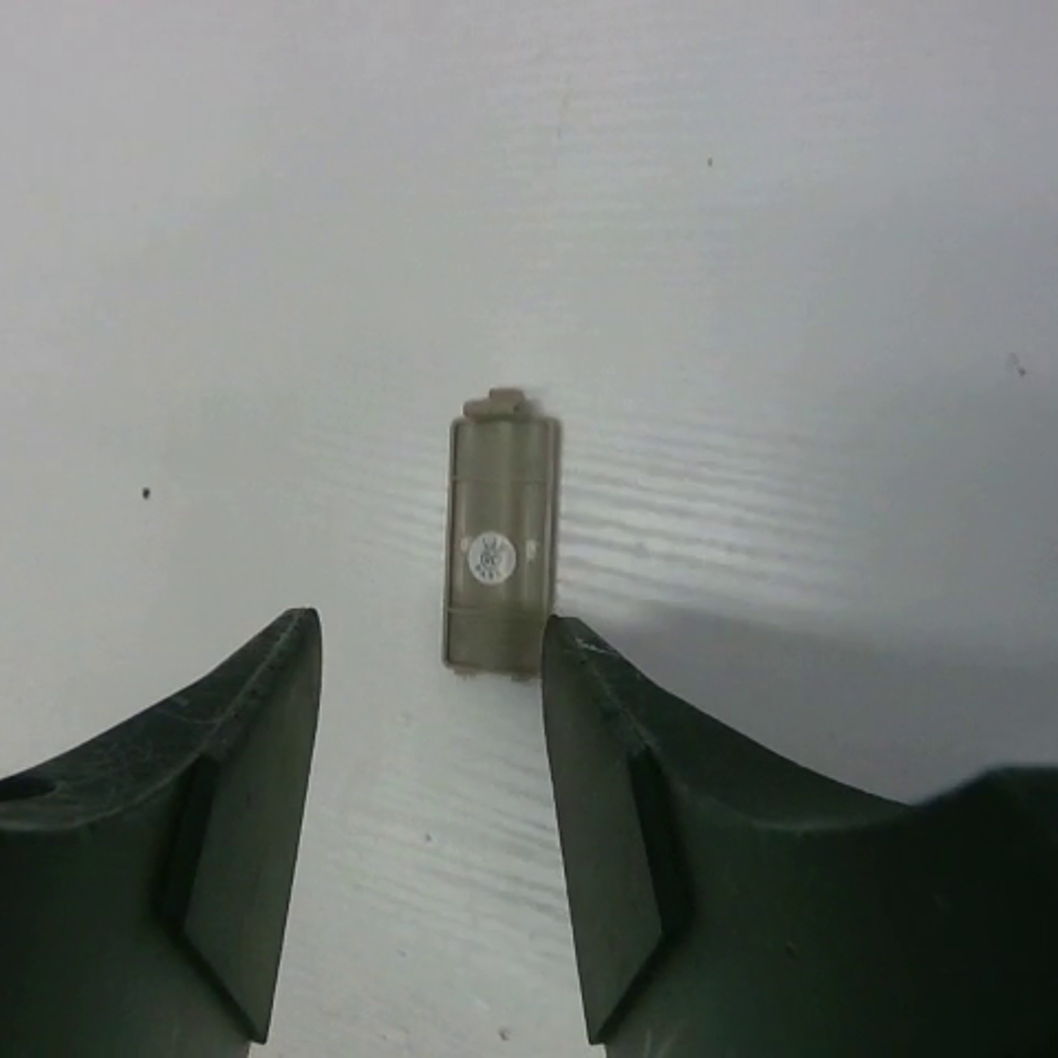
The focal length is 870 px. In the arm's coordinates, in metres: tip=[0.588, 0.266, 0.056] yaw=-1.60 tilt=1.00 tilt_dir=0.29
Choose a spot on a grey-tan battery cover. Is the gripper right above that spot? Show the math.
Grey-tan battery cover: pixel (505, 446)
Going straight down, the gripper lands at: (512, 624)
Gap right in the image ≈ -0.001 m
Gap up in the image ≈ 0.038 m
Image right, in the arm's axes = (cos(yaw), sin(yaw)) = (cos(-1.60), sin(-1.60)) = (-0.029, -1.000)
Image up, in the arm's axes = (-sin(yaw), cos(yaw)) = (1.000, -0.029)
Move = gap right * image right + gap up * image up = -0.001 * (-0.029, -1.000) + 0.038 * (1.000, -0.029) = (0.038, 0.000) m
Goal = tip + move = (0.588, 0.266) + (0.038, 0.000) = (0.626, 0.266) m
Distance to move = sqrt(0.038^2 + 0.000^2) = 0.038 m
Lined up (within 0.02 m)? 0.038 >= 0.02, so no
